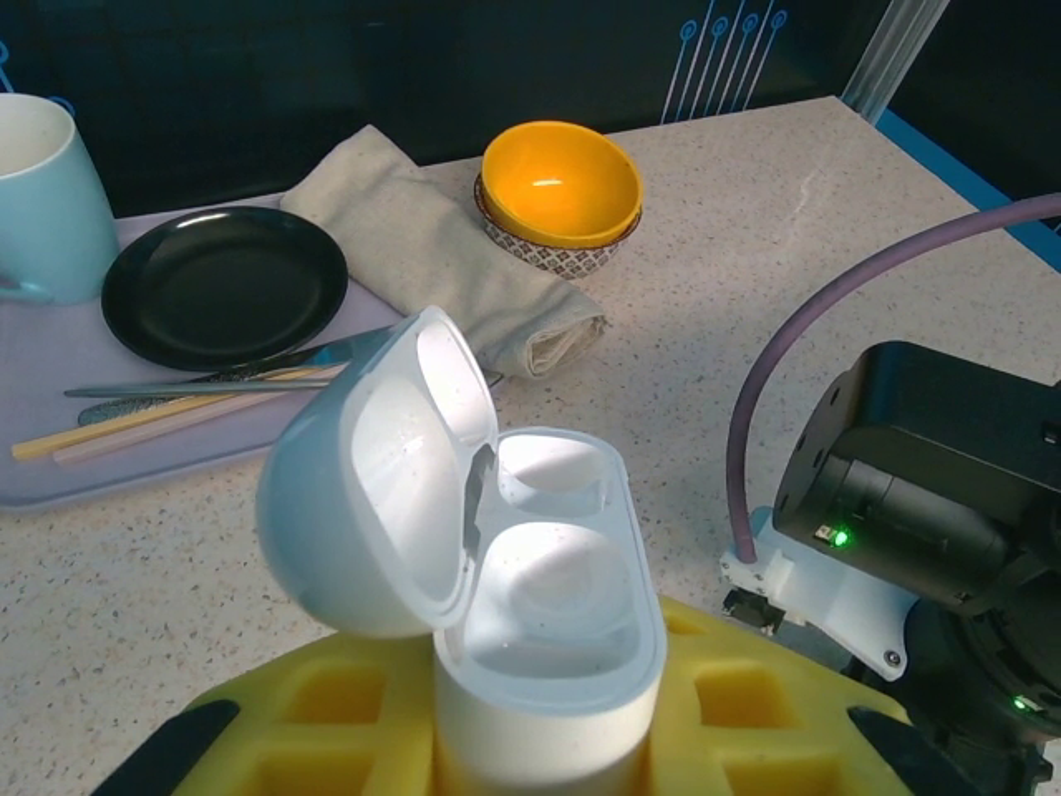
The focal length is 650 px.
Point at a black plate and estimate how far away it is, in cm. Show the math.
Position in the image: (229, 286)
Edges: (107, 321), (341, 252)
Span in the image = sqrt((341 - 107)^2 + (321 - 252)^2) = 244 px
Physical span ≈ 14.9 cm
Depth = focal length * physical span / span in the image = 650 * 14.9 / 244 = 39.7 cm
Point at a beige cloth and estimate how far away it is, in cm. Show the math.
Position in the image: (410, 244)
Edges: (405, 312), (478, 220)
Span in the image = sqrt((478 - 405)^2 + (312 - 220)^2) = 117 px
Physical span ≈ 8.3 cm
Depth = focal length * physical span / span in the image = 650 * 8.3 / 117 = 46.1 cm
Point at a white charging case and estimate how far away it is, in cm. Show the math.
Position in the image: (410, 521)
Edges: (334, 380), (638, 747)
Span in the image = sqrt((638 - 334)^2 + (747 - 380)^2) = 477 px
Physical span ≈ 4.7 cm
Depth = focal length * physical span / span in the image = 650 * 4.7 / 477 = 6.4 cm
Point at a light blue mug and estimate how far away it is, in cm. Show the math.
Position in the image: (57, 223)
Edges: (58, 105), (58, 302)
Span in the image = 302 - 105 = 197 px
Physical span ≈ 11.7 cm
Depth = focal length * physical span / span in the image = 650 * 11.7 / 197 = 38.6 cm
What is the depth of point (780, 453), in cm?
42.0
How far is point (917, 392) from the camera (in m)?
0.171
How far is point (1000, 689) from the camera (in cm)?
20.8
